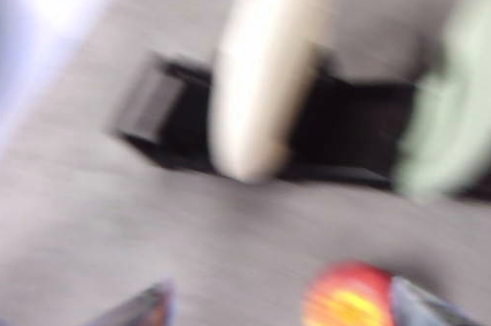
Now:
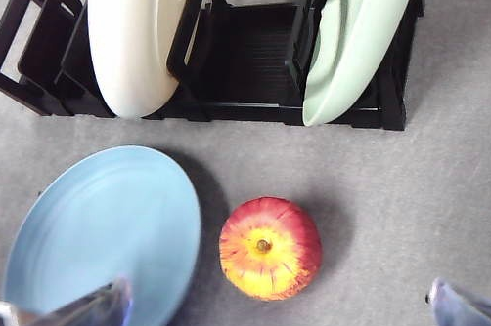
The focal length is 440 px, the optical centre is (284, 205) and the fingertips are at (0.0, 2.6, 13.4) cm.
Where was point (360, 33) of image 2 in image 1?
[482, 118]
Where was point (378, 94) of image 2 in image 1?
[489, 173]
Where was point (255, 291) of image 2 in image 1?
out of view
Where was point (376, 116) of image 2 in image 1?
[486, 192]
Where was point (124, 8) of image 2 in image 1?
[256, 94]
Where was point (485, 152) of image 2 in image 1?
out of view
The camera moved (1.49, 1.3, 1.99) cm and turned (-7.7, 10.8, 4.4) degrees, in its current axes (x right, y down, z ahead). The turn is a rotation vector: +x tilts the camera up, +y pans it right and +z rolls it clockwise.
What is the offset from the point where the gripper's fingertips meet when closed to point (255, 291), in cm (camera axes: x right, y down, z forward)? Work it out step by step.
In image 1: out of view, so can't triangulate
Estimated depth ~ 28.5 cm
Right of the camera = (x - centre x) * depth / focal length = (255 - 284) * 28.5 / 440 = -1.9 cm
Down from the camera = (y - centre y) * depth / focal length = (291 - 205) * 28.5 / 440 = 5.6 cm
Offset = (right, down, depth) - fingertips = (-1.9, 5.6, 28.5) - (0.0, 2.6, 13.4) = (-1.9, 3.0, 15.1) cm
Between the fingers? no
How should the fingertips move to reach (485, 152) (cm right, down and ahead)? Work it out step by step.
In image 1: out of view, so can't triangulate
Estimated depth ~ 31.9 cm
Right of the camera = (x - centre x) * depth / focal length = (485 - 284) * 31.9 / 440 = 14.6 cm
Down from the camera = (y - centre y) * depth / focal length = (152 - 205) * 31.9 / 440 = -3.8 cm
Offset = (right, down, depth) - fingertips = (14.6, -3.8, 31.9) - (0.0, 2.6, 13.4) = (14.6, -6.4, 18.5) cm
Between the fingers? no
